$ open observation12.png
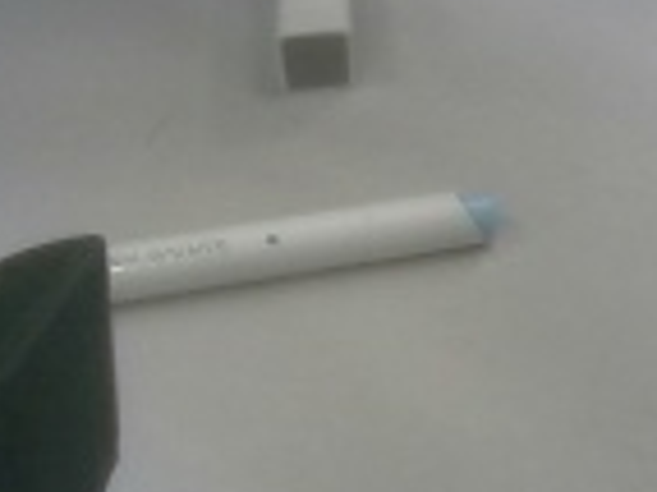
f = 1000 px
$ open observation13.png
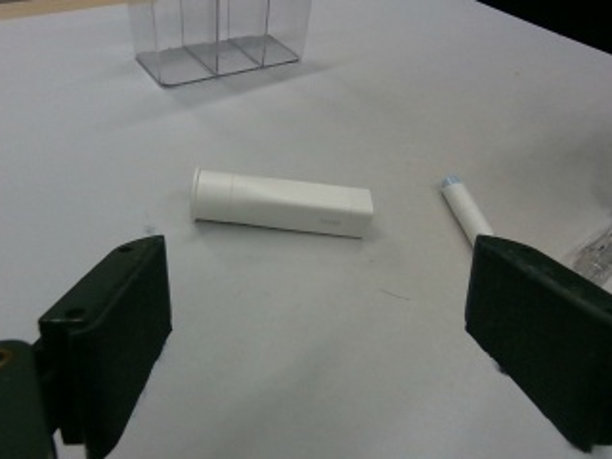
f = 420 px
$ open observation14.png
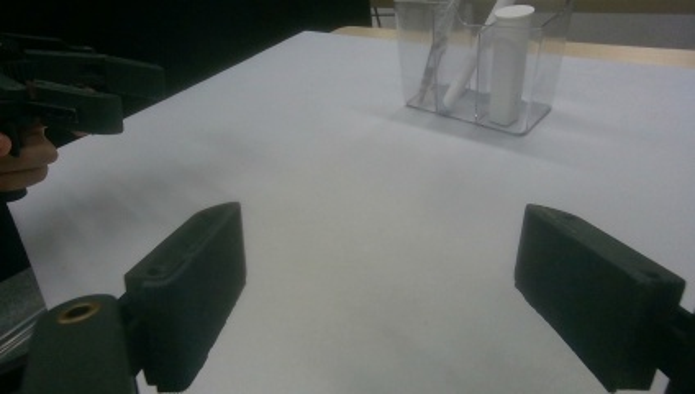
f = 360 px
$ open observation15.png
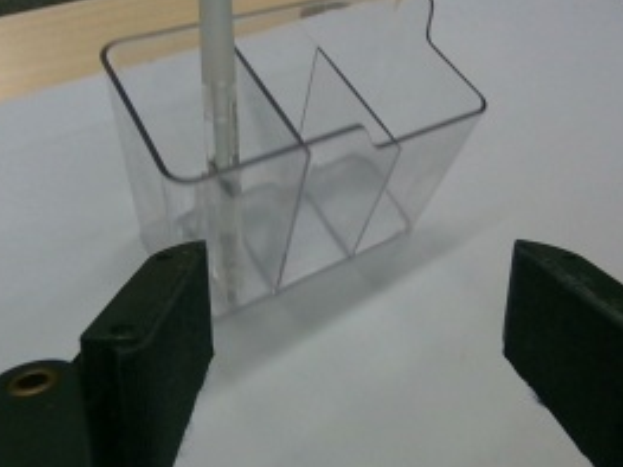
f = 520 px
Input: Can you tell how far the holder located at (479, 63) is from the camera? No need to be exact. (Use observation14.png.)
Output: 280 mm
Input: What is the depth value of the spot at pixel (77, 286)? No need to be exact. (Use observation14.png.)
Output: 255 mm
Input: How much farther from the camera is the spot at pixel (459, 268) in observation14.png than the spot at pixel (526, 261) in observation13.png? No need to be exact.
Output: 125 mm
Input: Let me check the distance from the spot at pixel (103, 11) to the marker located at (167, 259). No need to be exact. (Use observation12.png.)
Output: 123 mm
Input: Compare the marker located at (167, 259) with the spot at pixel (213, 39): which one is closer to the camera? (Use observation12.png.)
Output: the marker located at (167, 259)
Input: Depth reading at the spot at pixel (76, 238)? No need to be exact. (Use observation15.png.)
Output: 235 mm
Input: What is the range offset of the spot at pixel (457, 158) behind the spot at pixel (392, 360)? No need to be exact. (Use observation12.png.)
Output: 42 mm
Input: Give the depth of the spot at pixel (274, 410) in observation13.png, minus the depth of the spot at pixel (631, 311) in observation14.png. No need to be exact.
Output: 86 mm
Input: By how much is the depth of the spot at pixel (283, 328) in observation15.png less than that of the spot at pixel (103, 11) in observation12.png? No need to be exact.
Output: 79 mm
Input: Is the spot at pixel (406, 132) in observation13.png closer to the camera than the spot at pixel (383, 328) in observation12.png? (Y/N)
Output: N
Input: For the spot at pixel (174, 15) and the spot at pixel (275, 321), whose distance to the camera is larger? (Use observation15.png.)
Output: the spot at pixel (174, 15)
